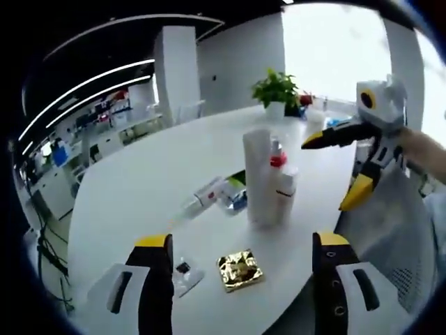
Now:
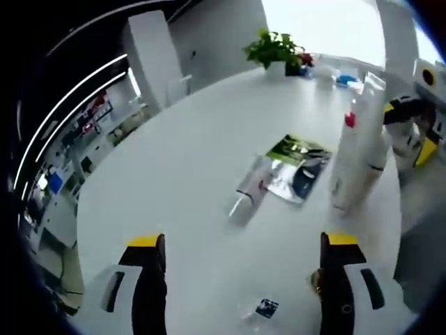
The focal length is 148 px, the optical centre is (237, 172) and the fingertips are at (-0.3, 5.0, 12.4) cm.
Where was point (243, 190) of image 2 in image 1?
[198, 196]
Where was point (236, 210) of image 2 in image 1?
[189, 207]
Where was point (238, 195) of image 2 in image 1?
[194, 197]
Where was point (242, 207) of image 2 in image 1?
[194, 207]
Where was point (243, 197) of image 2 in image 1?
[196, 200]
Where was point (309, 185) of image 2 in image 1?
[244, 203]
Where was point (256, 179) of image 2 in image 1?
[209, 191]
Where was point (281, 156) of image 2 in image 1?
[236, 181]
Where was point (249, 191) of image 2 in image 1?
[201, 197]
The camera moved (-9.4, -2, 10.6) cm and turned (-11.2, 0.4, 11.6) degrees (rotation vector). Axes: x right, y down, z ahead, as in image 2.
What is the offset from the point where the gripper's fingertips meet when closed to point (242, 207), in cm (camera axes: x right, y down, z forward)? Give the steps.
Match in image 1: (194, 207)
Lens distortion: too large to triangulate
Depth by eye ≈ 21.0 cm
Right of the camera = (x − centre x) × depth ÷ focal length = (242 − 237) × 21.0 ÷ 148 = 0.7 cm
Down from the camera = (y − centre y) × depth ÷ focal length = (207 − 172) × 21.0 ÷ 148 = 5.0 cm
Offset = (right, down, depth) − fingertips = (0.7, 5.0, 21.0) − (-0.3, 5.0, 12.4) = (1.0, 0.0, 8.6) cm
Between the fingers? no
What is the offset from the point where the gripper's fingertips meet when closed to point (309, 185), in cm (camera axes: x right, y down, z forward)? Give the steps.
Match in image 1: (244, 203)
Lens distortion: too large to triangulate
Depth by eye ≈ 22.1 cm
Right of the camera ≈ 11.6 cm
Down from the camera ≈ 2.3 cm
Offset = (right, down, depth) − fingertips = (11.6, 2.3, 22.1) − (-0.3, 5.0, 12.4) = (11.9, -2.7, 9.7) cm
Between the fingers? no
